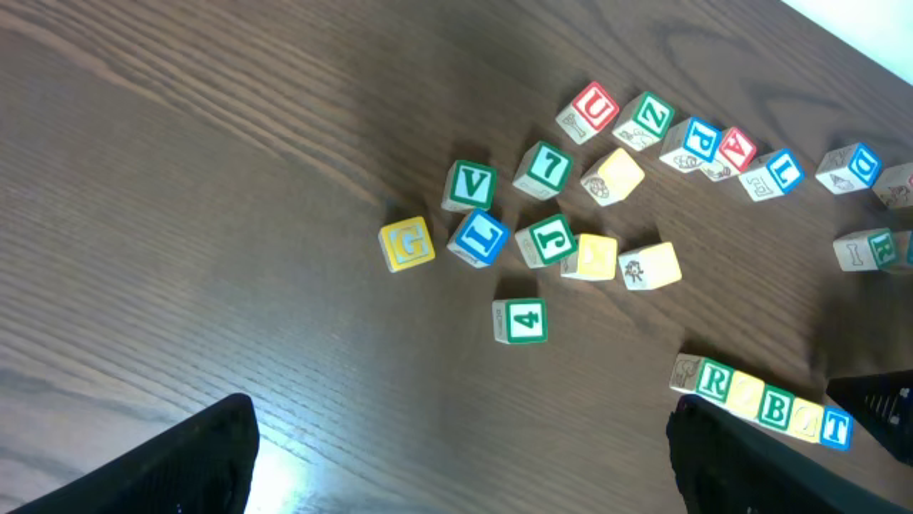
What's the camera depth reading for the blue-lettered cube at column 477, row 243? -> 0.320 m
My fingers vs the block at column 614, row 177: how far apart, left to right? -> 0.116 m right
Left or right of the gripper: the yellow cube at column 806, row 416? -> right
would 0.1 m of forward travel leave the gripper short of the block at column 614, row 177 -> yes
Left or right: where is the blue-lettered cube at column 477, row 243 relative to the jaws? -> right
How far ahead of the fingertips, in the direction they point, is the yellow cube at column 806, row 416? -> 0.205 m
